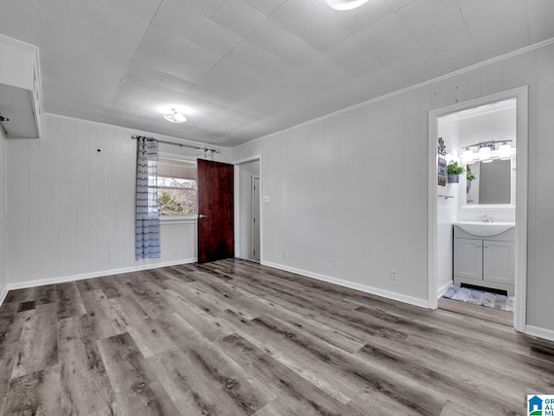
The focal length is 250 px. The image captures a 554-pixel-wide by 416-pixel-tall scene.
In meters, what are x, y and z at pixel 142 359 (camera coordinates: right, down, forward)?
(-1.02, 1.14, 1.90)

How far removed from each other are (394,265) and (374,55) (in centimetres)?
235

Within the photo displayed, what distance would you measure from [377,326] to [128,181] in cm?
448

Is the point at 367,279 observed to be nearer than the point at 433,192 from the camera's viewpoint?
No

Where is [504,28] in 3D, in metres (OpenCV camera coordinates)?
(1.82, -1.44, 2.09)

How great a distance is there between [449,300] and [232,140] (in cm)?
460

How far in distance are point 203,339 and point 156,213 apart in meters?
3.12

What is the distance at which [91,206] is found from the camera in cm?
413

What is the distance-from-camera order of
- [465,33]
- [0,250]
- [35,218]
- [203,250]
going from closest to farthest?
[465,33] → [0,250] → [35,218] → [203,250]

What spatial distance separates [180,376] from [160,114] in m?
3.53

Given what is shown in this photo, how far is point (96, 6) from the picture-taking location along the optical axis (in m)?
1.77

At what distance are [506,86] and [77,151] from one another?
221 inches

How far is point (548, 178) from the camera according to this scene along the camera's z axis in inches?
89.8

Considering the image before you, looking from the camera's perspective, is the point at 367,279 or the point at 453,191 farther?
the point at 453,191

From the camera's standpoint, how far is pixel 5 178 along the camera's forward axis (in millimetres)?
3380

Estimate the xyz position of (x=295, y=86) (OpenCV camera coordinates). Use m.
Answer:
(0.21, -1.45, 3.03)

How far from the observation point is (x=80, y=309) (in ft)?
9.29

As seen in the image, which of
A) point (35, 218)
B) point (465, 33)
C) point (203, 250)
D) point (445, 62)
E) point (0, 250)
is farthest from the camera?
point (203, 250)

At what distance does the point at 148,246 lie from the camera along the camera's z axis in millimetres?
4571

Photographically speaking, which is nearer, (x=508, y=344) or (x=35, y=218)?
(x=508, y=344)

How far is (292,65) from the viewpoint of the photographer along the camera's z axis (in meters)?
2.59

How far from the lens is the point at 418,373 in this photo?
177cm

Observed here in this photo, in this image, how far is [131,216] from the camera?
15.0 feet
